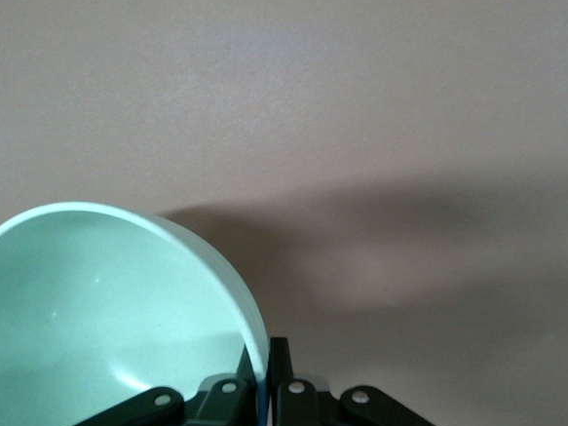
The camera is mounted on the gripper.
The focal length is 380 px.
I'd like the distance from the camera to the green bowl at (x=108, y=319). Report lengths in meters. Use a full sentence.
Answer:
The distance from the camera to the green bowl at (x=108, y=319) is 0.18m.
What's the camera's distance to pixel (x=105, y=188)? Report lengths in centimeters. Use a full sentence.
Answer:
In camera coordinates, pixel (x=105, y=188) has a depth of 21cm.
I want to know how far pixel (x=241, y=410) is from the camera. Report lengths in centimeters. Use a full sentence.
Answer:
The estimated depth of pixel (x=241, y=410) from the camera is 11cm.
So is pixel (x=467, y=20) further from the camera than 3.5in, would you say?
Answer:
Yes.
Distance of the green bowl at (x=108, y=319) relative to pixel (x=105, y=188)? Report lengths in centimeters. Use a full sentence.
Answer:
The direct distance between pixel (x=105, y=188) and the green bowl at (x=108, y=319) works out to 7cm.
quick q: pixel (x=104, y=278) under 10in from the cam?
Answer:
Yes.
